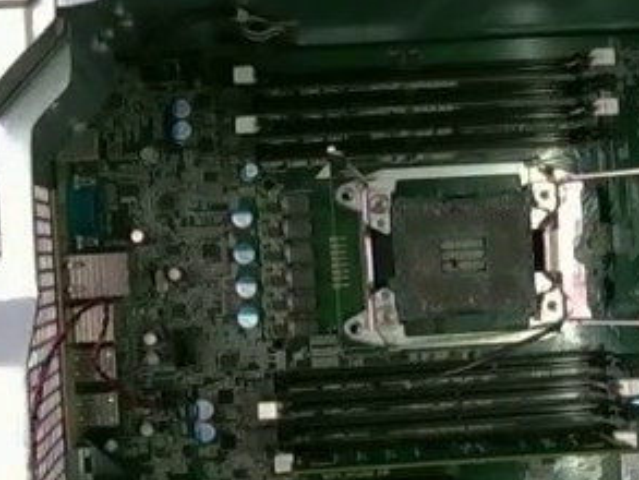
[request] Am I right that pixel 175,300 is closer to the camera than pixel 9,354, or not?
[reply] nope
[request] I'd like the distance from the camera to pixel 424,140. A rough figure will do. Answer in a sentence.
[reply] Looking through the camera, pixel 424,140 is about 15 inches away.
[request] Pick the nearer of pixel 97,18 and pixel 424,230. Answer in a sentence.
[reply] Of the two, pixel 97,18 and pixel 424,230, the one nearest the camera is pixel 97,18.
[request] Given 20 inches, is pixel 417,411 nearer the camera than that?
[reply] yep
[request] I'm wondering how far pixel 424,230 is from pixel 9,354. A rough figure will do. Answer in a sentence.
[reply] The estimated distance from pixel 424,230 to pixel 9,354 is 8 inches.
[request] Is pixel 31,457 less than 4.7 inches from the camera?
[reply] nope
